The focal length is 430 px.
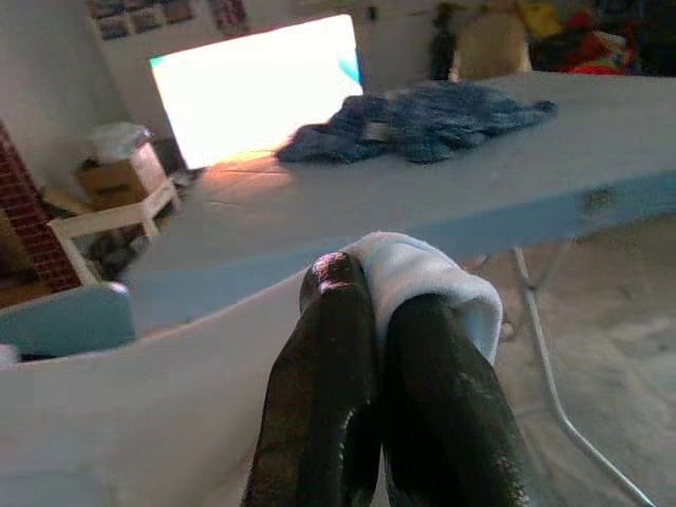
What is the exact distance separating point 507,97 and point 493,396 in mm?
572

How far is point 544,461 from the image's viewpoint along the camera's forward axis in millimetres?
886

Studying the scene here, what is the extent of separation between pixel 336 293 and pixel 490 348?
3.3 centimetres

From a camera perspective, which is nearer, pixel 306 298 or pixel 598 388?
pixel 306 298

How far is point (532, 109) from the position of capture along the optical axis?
1.938 feet

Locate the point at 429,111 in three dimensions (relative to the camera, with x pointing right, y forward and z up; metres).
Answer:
(0.107, 0.529, 0.174)

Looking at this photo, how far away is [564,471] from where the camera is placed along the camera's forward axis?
0.859 m

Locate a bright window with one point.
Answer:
(260,85)

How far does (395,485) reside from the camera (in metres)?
0.065

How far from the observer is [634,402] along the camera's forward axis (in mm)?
968

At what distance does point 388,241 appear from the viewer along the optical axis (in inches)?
3.60

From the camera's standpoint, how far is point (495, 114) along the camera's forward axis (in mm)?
532

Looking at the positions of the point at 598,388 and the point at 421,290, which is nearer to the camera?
the point at 421,290

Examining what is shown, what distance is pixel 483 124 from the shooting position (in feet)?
1.693

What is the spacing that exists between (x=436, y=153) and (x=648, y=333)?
1028 mm

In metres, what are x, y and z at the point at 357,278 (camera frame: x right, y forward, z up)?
(0.003, 0.081, -0.005)

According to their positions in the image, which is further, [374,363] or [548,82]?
[548,82]

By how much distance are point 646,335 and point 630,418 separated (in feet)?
1.038
